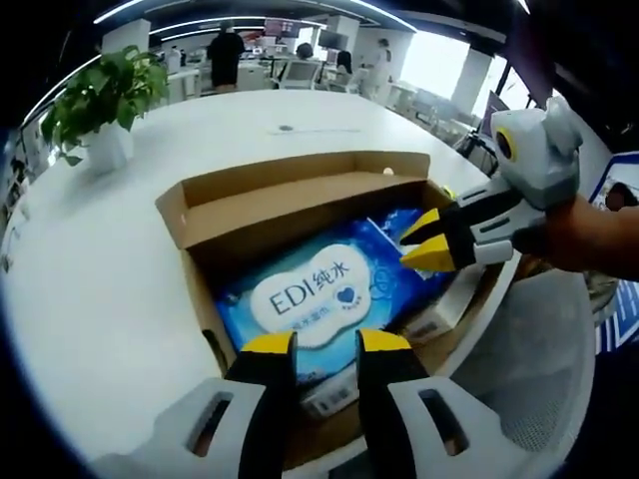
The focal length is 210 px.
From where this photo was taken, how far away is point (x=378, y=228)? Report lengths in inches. About 8.3in.
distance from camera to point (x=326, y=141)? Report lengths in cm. The camera is 47.8cm from point (x=326, y=141).
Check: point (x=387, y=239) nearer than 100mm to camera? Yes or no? no
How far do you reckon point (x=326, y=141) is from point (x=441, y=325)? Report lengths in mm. Estimated: 462mm.
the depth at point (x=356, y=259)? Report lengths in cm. Roughly 19.8cm.
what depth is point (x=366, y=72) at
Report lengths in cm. Point (x=366, y=72) sits about 269.2cm away.
